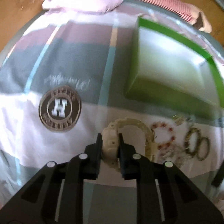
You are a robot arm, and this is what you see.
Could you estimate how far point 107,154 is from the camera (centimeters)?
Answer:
9
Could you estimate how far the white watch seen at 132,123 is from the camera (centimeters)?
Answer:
13
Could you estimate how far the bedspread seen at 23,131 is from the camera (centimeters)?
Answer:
14
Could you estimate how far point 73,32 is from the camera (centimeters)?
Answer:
22
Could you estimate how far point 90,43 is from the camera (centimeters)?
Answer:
22
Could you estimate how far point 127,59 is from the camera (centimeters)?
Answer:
21
